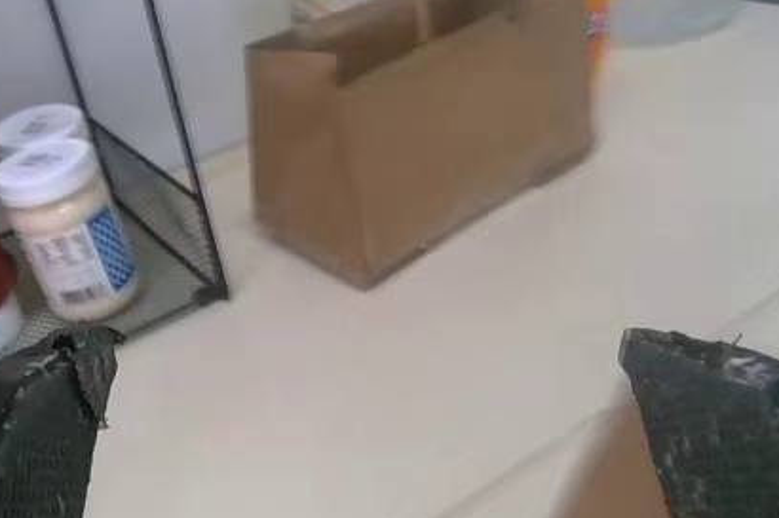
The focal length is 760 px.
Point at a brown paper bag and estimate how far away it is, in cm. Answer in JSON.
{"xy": [405, 112], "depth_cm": 40.0}
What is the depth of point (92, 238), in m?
0.421
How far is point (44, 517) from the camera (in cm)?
7.8
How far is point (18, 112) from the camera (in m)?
0.476
